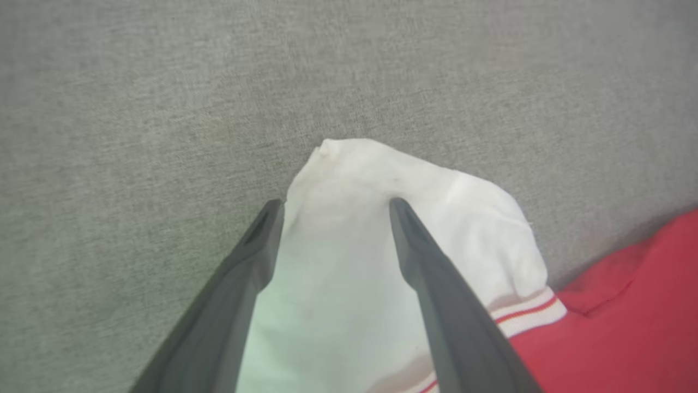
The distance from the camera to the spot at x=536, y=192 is 15.0 cm.
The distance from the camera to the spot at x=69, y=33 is 11.7 cm.
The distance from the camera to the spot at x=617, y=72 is 17.3 cm.
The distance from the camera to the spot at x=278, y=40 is 13.2 cm.
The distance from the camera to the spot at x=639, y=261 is 14.8 cm.
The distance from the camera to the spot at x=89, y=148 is 11.2 cm.
